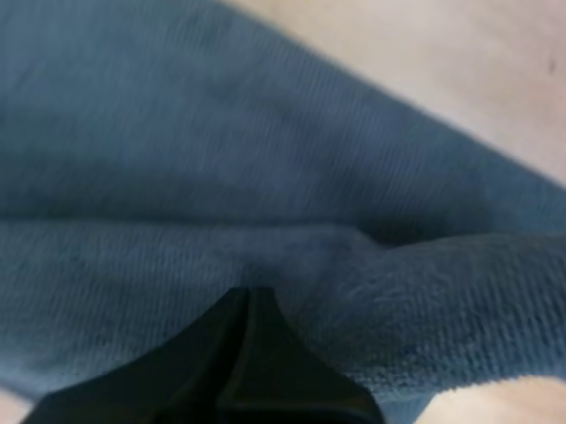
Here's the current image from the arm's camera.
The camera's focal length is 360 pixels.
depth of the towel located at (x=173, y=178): 14.0 centimetres.
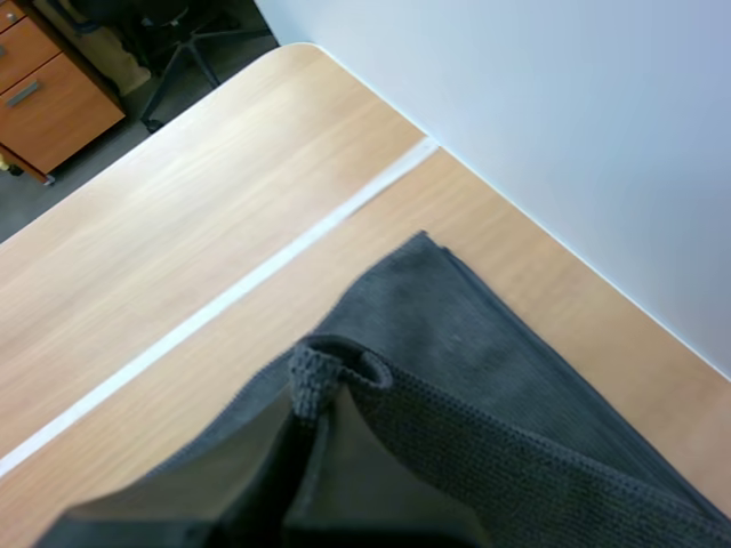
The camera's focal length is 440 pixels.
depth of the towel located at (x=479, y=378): 20.4 centimetres.
